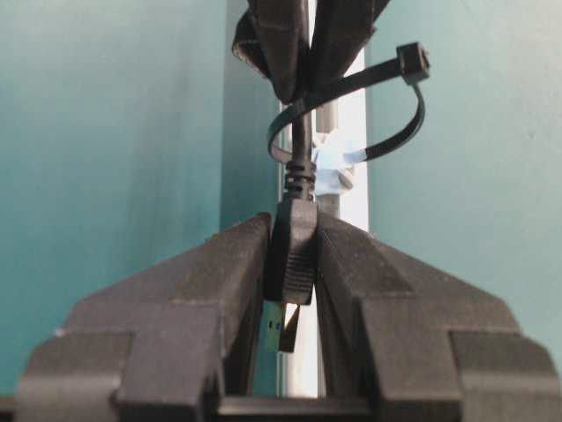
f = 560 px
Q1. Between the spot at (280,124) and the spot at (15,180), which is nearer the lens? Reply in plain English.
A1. The spot at (15,180) and the spot at (280,124) differ in depth, and the closer of them is the spot at (280,124).

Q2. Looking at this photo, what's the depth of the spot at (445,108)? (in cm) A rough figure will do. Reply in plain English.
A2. Measured from the camera, the spot at (445,108) is 24 centimetres away.

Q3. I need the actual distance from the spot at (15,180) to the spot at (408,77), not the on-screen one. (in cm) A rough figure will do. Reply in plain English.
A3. The real-world distance between the spot at (15,180) and the spot at (408,77) is approximately 16 centimetres.

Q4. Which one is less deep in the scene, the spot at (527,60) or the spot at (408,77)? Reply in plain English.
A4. In this photo, of the spot at (527,60) and the spot at (408,77), the one closer to the camera is the spot at (408,77).

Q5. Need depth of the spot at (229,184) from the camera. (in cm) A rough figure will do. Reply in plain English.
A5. The spot at (229,184) has a depth from the camera of 22 centimetres.

